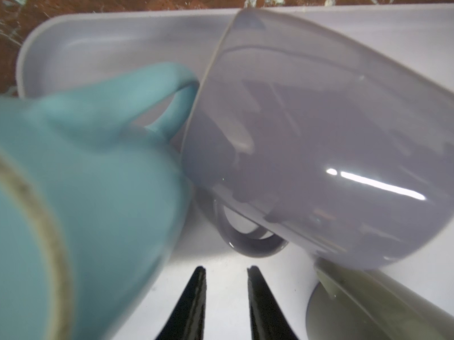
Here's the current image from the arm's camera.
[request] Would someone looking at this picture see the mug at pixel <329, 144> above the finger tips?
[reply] yes
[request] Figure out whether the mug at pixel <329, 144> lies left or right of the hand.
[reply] right
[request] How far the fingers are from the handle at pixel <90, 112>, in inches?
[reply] 3.4
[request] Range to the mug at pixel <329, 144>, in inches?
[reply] 2.4
